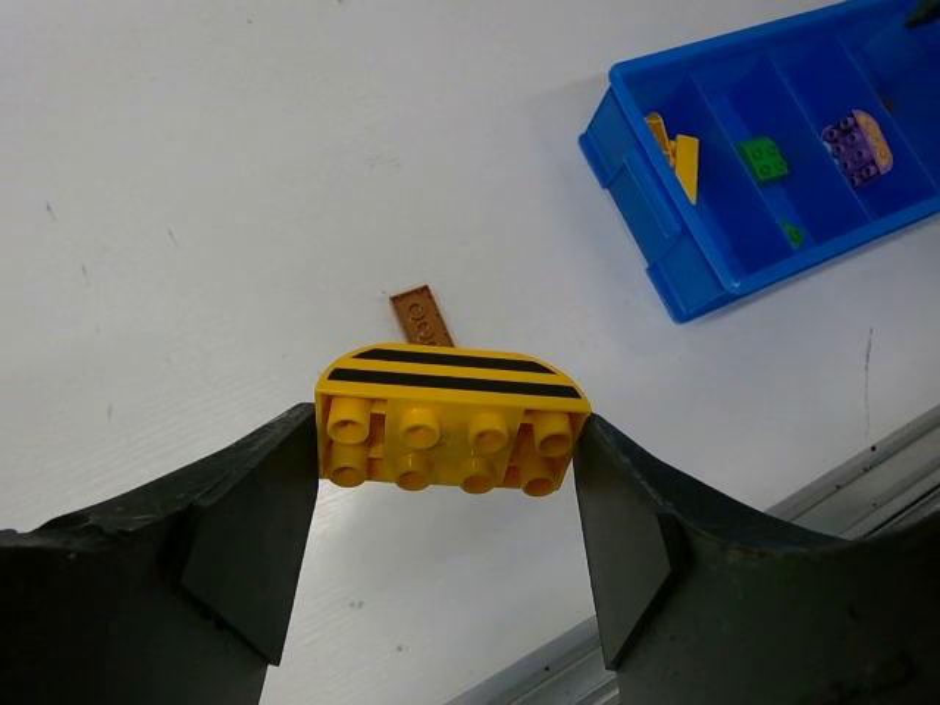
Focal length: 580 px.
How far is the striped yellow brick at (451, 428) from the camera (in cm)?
14.5
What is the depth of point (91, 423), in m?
0.38
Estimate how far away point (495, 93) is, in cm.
50.8
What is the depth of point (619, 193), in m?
0.48
